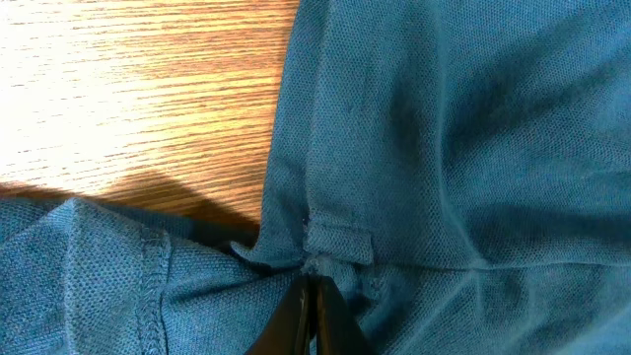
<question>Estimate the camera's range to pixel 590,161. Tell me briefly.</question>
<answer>Pixel 590,161 appears at a camera distance of 5.1 in.</answer>
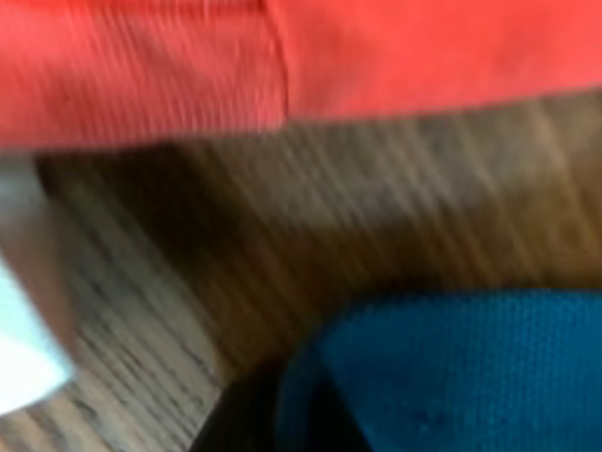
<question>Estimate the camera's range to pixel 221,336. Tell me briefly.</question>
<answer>Pixel 221,336 appears at a camera distance of 3.8 in.</answer>
